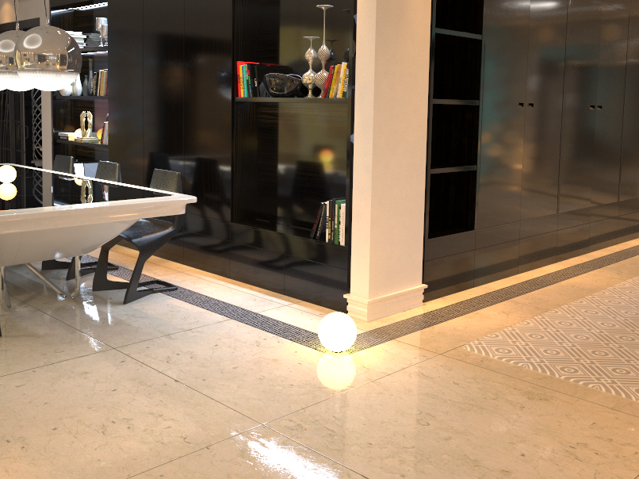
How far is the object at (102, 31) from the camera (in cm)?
698.9
